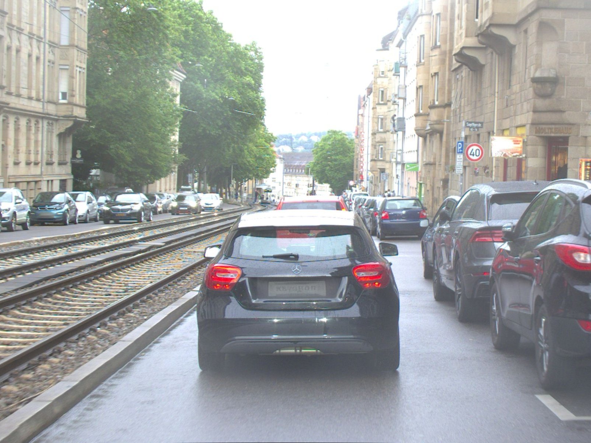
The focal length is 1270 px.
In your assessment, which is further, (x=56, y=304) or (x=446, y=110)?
(x=446, y=110)

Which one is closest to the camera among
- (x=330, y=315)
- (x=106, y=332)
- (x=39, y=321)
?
(x=330, y=315)

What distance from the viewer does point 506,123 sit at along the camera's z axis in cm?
4866

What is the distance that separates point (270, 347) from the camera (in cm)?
1029

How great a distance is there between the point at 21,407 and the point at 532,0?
3684cm

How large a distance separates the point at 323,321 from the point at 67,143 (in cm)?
6824

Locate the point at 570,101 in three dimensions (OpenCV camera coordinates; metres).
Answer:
(8.53, -3.70, 39.42)

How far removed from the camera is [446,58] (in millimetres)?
71989

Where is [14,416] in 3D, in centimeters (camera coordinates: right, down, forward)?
(-195, 135, 877)

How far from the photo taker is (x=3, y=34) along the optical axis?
5828 cm

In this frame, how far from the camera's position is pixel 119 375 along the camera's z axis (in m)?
10.9

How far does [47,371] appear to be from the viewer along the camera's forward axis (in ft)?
36.9

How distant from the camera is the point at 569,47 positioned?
39337mm

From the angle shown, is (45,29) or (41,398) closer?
(41,398)

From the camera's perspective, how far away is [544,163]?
40630 mm

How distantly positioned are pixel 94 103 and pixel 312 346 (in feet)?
232

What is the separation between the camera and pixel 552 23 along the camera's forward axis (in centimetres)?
3951

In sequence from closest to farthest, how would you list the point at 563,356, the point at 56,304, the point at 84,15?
1. the point at 563,356
2. the point at 56,304
3. the point at 84,15

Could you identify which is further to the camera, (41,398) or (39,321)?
(39,321)

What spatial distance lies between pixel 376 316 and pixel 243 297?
1.10 meters

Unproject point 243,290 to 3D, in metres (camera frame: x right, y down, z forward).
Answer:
(-0.43, 0.56, 10.39)

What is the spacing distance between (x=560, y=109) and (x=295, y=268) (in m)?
30.7

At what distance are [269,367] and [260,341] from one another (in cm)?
31
